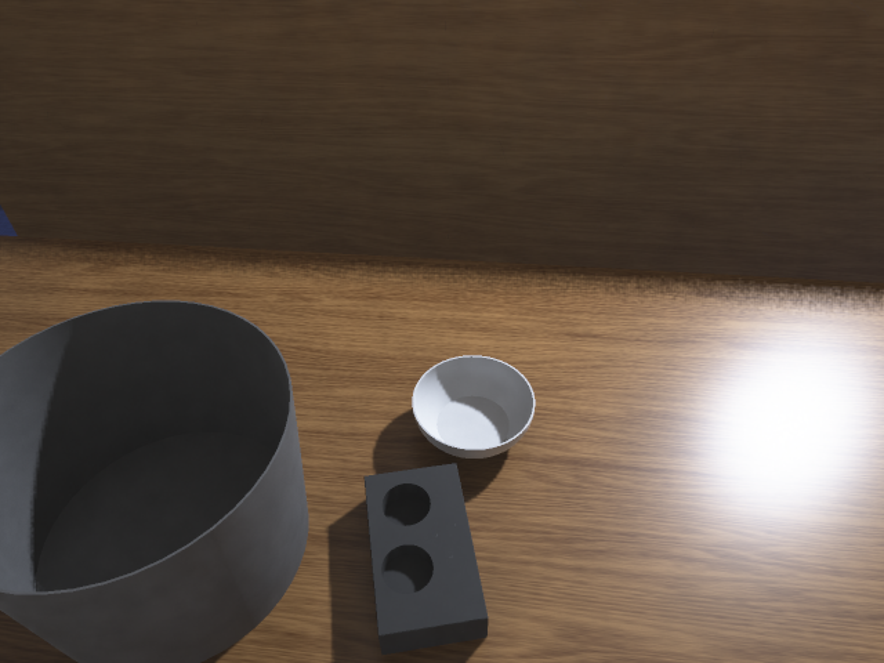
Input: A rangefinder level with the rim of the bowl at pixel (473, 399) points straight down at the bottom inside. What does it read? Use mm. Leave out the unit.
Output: 33
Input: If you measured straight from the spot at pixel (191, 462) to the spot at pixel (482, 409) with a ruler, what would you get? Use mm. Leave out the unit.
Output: 257
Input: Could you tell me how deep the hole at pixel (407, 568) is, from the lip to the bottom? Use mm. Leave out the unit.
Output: 14
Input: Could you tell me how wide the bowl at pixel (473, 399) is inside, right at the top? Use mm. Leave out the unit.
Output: 102
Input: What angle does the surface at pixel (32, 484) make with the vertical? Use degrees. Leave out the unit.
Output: 5
